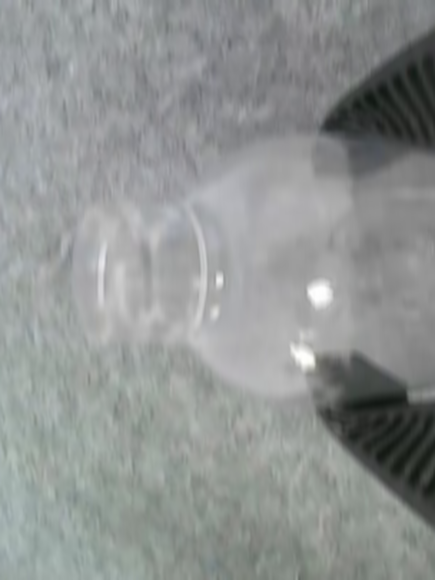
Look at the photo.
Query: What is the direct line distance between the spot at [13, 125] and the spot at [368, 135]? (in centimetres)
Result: 17.9
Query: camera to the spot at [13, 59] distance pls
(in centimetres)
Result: 24.8
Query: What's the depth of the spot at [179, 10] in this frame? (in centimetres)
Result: 21.2
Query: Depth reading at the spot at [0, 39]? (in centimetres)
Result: 24.9
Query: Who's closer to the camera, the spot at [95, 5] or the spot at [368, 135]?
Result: spot at [368, 135]
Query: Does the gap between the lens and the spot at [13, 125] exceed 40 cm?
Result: no
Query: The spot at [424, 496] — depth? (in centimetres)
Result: 10.1
